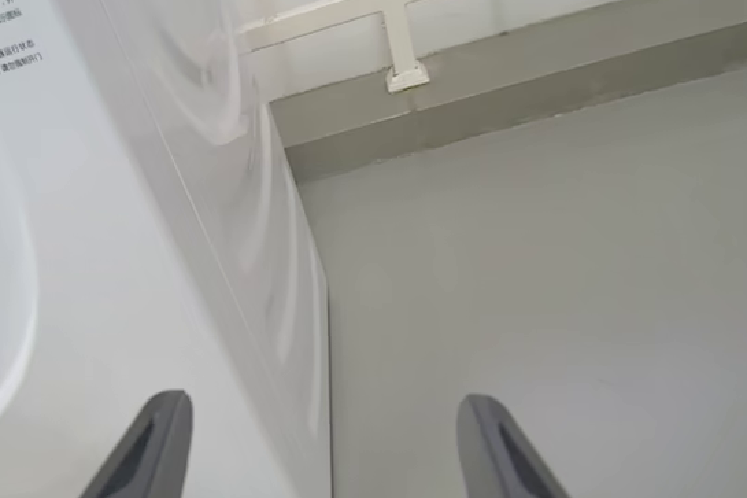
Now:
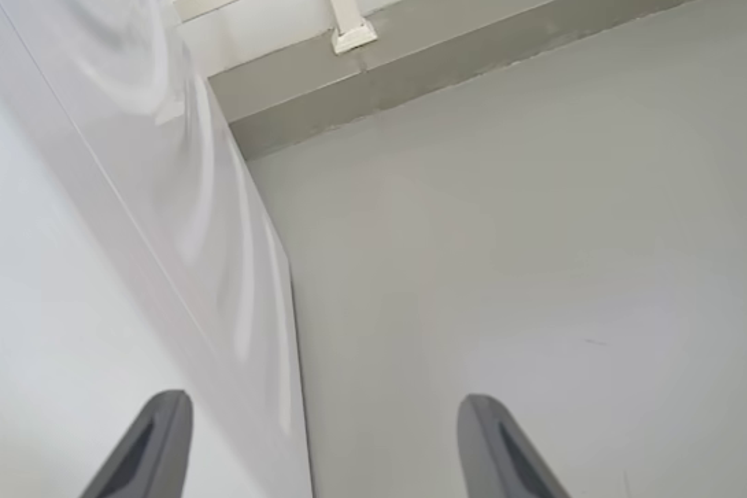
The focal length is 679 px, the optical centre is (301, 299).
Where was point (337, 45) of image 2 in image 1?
[391, 85]
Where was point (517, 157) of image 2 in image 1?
[551, 204]
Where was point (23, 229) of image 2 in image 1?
[120, 233]
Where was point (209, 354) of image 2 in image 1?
[255, 354]
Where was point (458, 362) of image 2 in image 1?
[477, 390]
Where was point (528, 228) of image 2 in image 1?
[555, 272]
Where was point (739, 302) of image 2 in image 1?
[745, 359]
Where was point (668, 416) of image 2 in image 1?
[667, 457]
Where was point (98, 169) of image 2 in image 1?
[183, 188]
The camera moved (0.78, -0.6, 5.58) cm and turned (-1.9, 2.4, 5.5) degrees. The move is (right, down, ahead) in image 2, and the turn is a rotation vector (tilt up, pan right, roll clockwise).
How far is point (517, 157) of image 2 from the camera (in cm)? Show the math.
In image 1: (551, 204)
Lens distortion: small
Without the rotation = (551, 204) rotated by (1.9, -2.4, -5.5) degrees = (509, 160)
Disparity in x = 509 − 517 = -8 px, too small to triangulate
Estimated depth ≈ 82.1 cm
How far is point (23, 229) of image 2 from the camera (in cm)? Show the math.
In image 1: (120, 233)
Lens distortion: small
Without the rotation = (120, 233) rotated by (1.9, -2.4, -5.5) degrees = (82, 229)
Disparity in x = 82 − 23 = 59 px
Pixels from centre = 82 − 301 = -219 px
Depth = (focal length × move right − pixels from centre × move ahead) ÷ disparity = (679 × 0.78 − (-219) × 5.58) ÷ 59 = (529.62 − (-1222.02)) ÷ 59 = 1751.64 ÷ 59 = 29.7 cm
